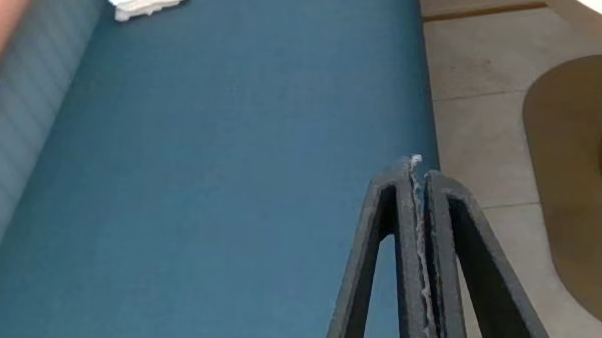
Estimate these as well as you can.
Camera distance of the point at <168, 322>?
65.6 cm
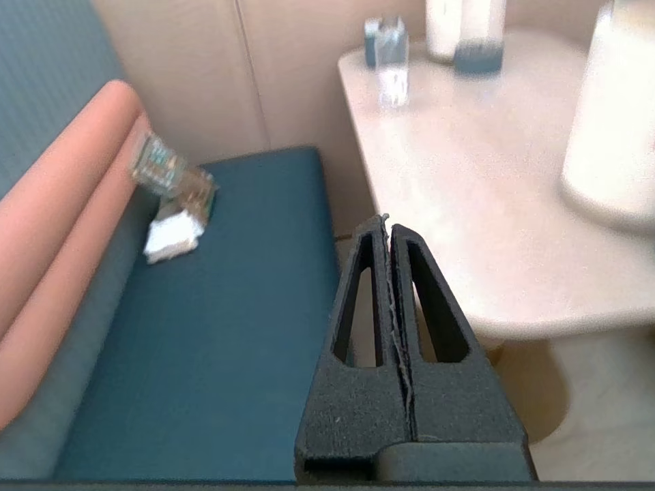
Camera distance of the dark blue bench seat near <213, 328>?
96.4 cm
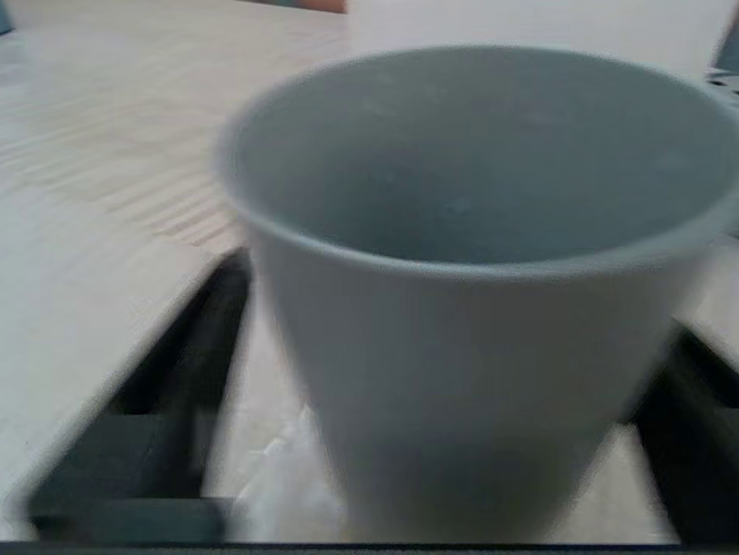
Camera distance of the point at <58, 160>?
38.1 cm
